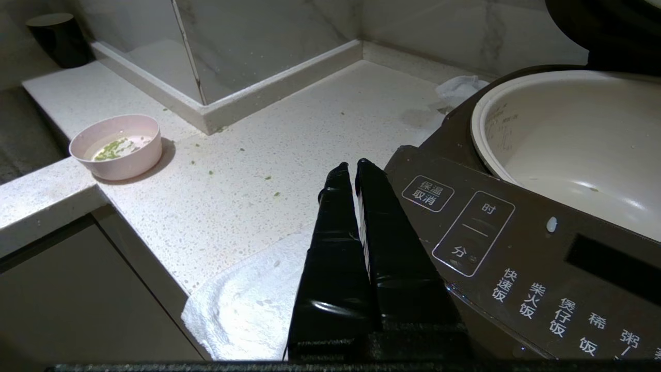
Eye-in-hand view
what's the real distance the spot at pixel (x=390, y=287) to the white pot located at (x=568, y=134)
A. 0.65 meters
B. 1.92 meters
C. 1.12 meters
D. 0.38 meters
D. 0.38 meters
depth of the white cloth located at (x=247, y=310)
A. 0.21 meters
B. 0.33 meters
B. 0.33 meters
For the white pot located at (x=568, y=134) and the rice cooker located at (x=490, y=232), which is farther from the camera?
A. the white pot
B. the rice cooker
A. the white pot
Is it the spot at pixel (x=193, y=249) or the spot at pixel (x=390, y=287) that's farther from the camera?
A. the spot at pixel (x=390, y=287)
B. the spot at pixel (x=193, y=249)
B. the spot at pixel (x=193, y=249)
When you look at this picture and think about how far things are from the camera, which would you say is nearer, the spot at pixel (x=424, y=33) or the spot at pixel (x=469, y=248)?
A. the spot at pixel (x=424, y=33)
B. the spot at pixel (x=469, y=248)
B. the spot at pixel (x=469, y=248)
